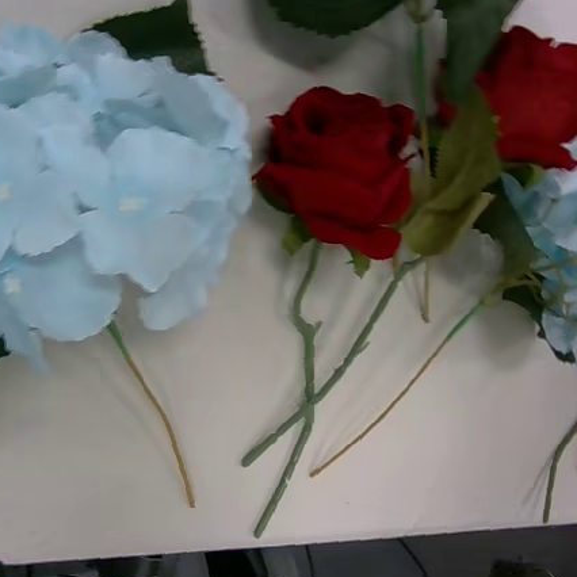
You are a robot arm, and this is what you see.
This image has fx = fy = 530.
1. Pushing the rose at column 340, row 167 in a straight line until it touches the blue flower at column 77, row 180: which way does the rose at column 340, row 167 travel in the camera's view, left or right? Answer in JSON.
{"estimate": "left"}
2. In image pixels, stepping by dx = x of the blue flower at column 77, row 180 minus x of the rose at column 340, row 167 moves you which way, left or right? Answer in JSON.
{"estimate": "left"}
